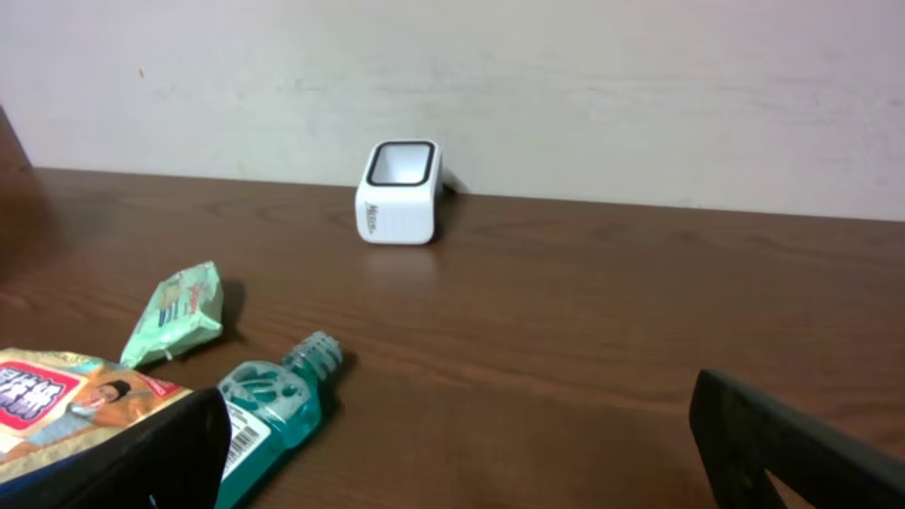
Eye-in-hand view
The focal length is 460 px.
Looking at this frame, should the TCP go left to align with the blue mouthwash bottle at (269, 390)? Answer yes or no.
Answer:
yes
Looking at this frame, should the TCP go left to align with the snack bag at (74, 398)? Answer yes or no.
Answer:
yes
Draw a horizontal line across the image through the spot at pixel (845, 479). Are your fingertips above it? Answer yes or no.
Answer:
yes
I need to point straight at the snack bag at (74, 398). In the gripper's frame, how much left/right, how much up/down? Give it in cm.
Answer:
left 24.1 cm, then down 13.5 cm
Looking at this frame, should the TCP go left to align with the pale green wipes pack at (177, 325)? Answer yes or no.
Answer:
yes
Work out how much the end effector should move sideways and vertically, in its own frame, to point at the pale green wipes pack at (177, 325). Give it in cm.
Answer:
left 21.8 cm, then down 13.3 cm
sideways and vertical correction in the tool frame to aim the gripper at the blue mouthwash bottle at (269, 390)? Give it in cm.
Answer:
left 11.2 cm, then down 12.4 cm
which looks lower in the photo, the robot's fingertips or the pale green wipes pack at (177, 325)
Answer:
the robot's fingertips
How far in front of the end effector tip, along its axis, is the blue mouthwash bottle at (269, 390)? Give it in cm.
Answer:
14.9 cm
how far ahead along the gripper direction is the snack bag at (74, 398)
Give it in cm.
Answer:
15.3 cm
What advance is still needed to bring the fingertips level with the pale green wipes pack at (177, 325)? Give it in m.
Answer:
0.233 m
